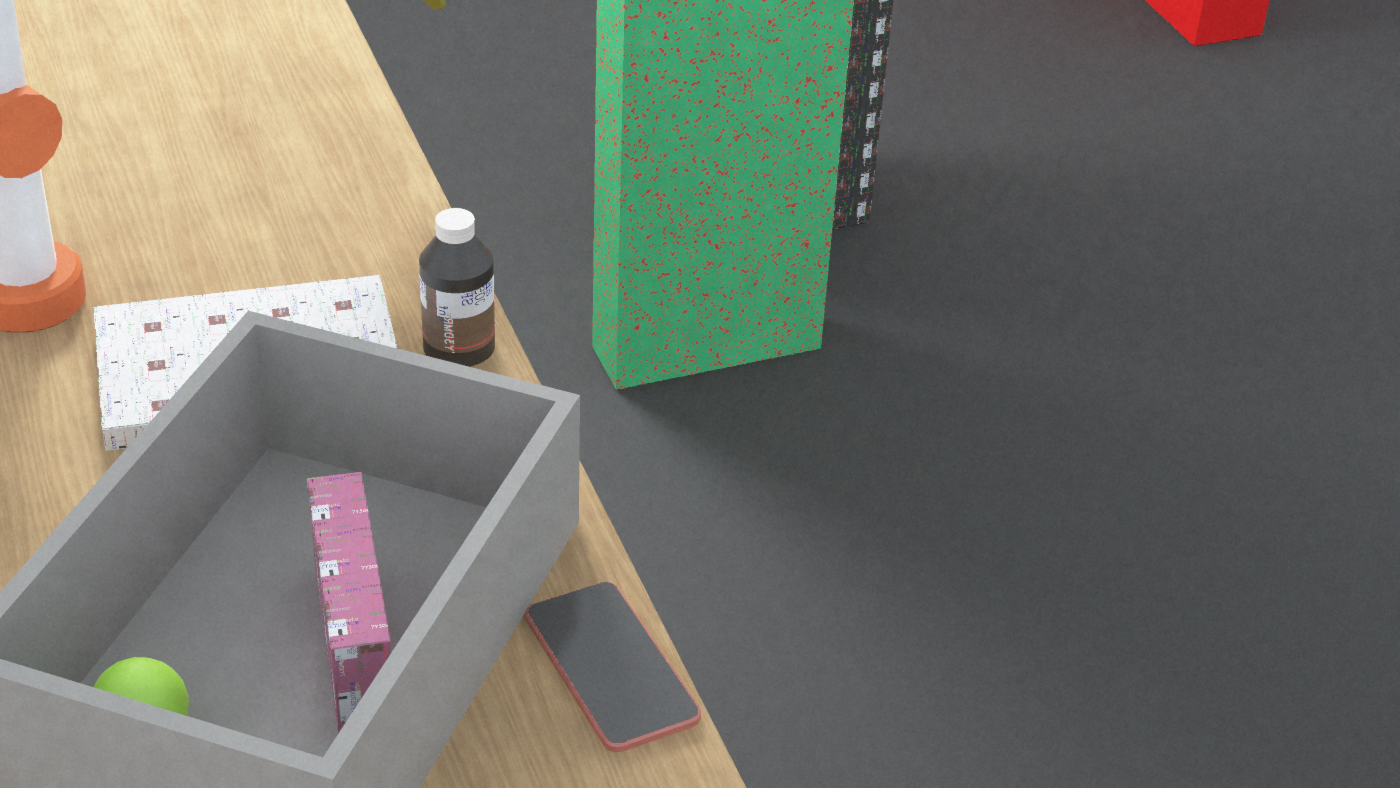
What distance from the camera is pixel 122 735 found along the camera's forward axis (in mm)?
1303

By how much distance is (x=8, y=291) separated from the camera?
5.743ft

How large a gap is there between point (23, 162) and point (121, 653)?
0.42m

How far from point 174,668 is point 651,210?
4.532 feet

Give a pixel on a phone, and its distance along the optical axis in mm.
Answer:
[612, 666], 1492 mm

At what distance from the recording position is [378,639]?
138.6cm

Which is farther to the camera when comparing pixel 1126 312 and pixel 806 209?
pixel 1126 312

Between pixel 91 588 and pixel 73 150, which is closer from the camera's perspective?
pixel 91 588

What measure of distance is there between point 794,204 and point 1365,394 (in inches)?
32.81

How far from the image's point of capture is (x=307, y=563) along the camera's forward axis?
1.57 m

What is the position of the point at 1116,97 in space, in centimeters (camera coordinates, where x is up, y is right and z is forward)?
(48.3, 67.8, 358.1)

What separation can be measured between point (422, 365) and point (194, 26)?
2.464 feet

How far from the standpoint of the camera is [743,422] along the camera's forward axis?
289.0cm

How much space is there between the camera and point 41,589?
4.554 feet

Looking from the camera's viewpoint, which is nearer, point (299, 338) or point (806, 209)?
point (299, 338)

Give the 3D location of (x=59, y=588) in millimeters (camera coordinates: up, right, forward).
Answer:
(-125, -410, 1410)

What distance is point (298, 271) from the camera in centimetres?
184.7

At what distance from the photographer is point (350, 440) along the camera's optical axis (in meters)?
1.63
